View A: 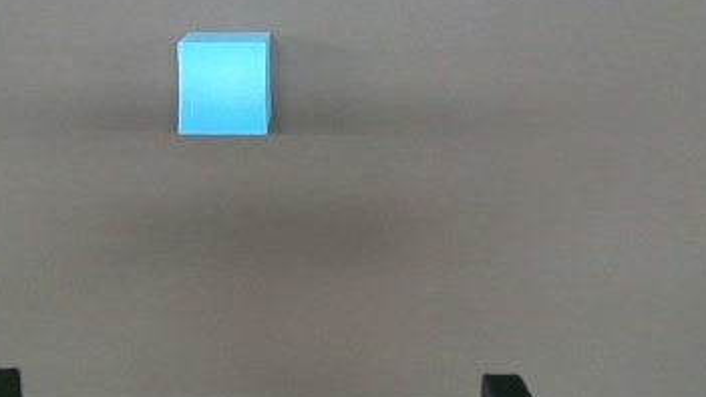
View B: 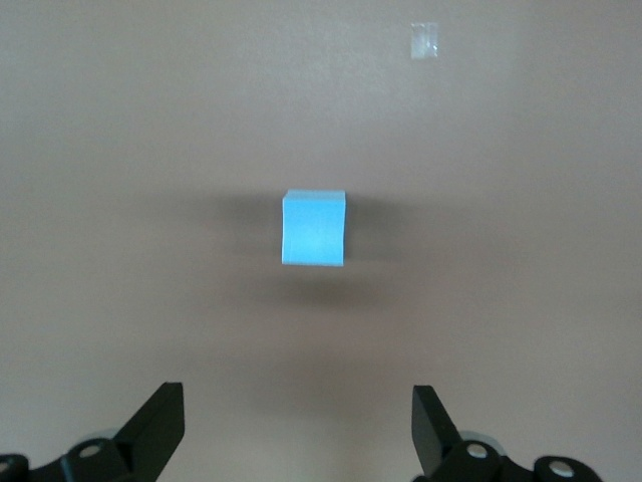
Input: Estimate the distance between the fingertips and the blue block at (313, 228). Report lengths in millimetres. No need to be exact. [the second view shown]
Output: 201
